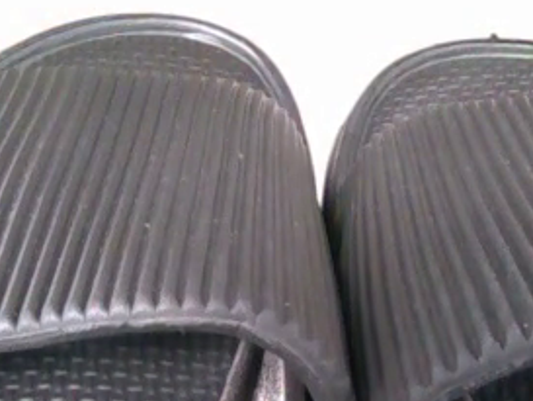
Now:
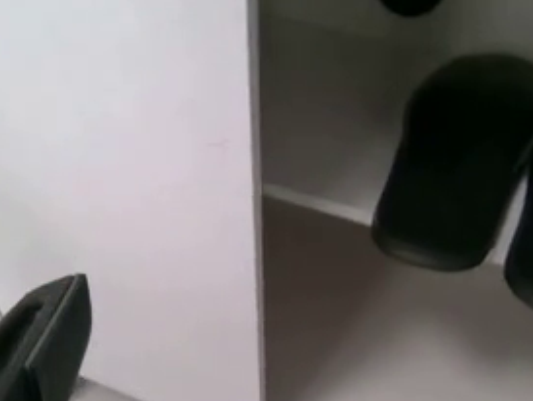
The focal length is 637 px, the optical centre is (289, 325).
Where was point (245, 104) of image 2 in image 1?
out of view
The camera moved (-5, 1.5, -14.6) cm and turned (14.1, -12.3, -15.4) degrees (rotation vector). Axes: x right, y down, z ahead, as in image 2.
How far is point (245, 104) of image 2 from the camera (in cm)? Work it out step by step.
Match in image 1: out of view, so can't triangulate
Depth ≈ 31.0 cm
